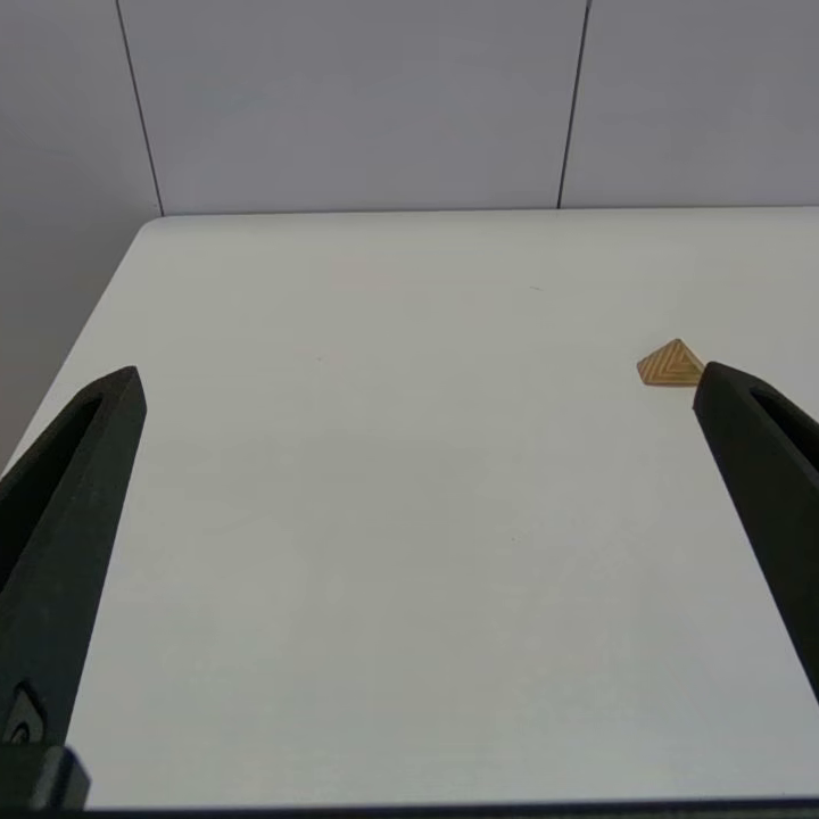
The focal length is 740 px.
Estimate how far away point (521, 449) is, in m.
0.47
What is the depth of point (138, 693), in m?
0.34
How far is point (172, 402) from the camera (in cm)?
50.9
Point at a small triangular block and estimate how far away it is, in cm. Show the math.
Pixel: (671, 367)
Edges: (648, 385), (694, 356)
Size in the image = sqrt((694 - 648)^2 + (385 - 356)^2) = 54 px
Physical size: about 3.7 cm
Distance = focal length * physical size / size in the image = 740 * 3.7 / 54 = 50.7 cm
